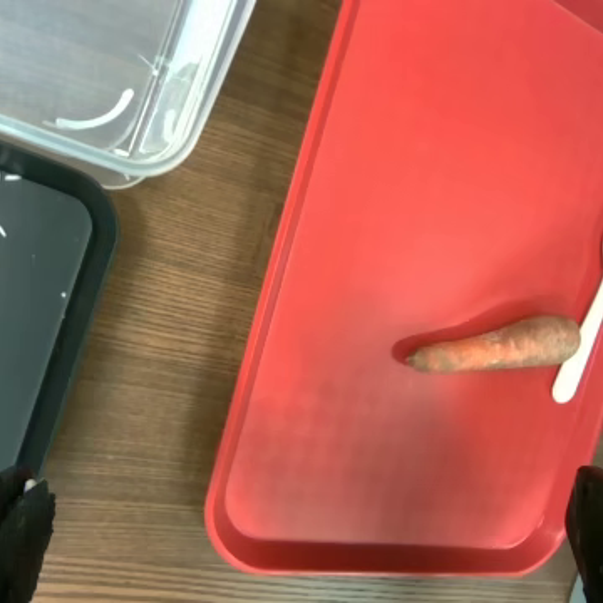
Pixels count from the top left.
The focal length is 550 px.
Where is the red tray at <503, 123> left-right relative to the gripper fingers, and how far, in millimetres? 126 right
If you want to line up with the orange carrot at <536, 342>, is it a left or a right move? right
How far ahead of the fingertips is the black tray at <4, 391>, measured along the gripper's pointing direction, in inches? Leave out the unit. 5.7
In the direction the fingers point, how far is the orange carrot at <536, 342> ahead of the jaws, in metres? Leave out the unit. 0.238
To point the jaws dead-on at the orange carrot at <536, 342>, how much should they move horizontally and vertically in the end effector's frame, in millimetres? 149 right / 107 down
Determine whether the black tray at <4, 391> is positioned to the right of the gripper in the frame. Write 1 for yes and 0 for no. 0
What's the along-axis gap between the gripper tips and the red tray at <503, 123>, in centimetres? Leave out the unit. 29.6
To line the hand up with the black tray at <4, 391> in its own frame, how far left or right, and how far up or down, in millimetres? 147 left / 81 down
